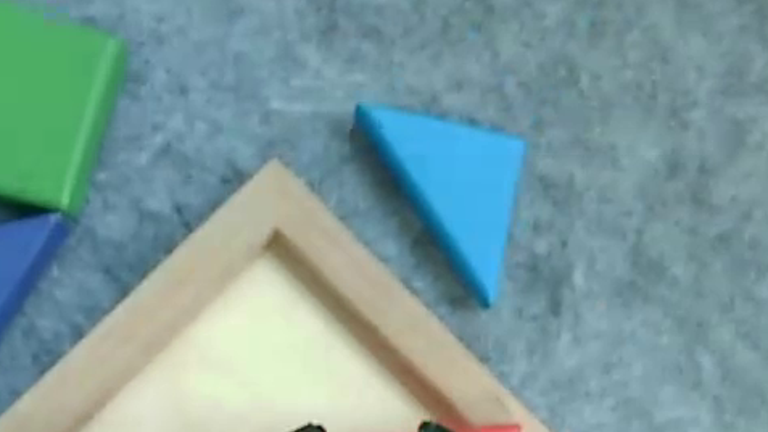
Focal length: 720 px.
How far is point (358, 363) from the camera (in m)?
0.14
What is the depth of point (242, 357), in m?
0.14
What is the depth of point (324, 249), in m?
0.14
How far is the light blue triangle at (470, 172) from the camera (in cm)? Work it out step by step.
Actual size ≈ 2.5 cm
Endpoints: (419, 208), (521, 138)
Size in the image = sqrt((521 - 419)^2 + (208 - 138)^2) = 124 px
Depth = focal length * actual size / size in the image = 720 * 2.5 / 124 = 14.5 cm
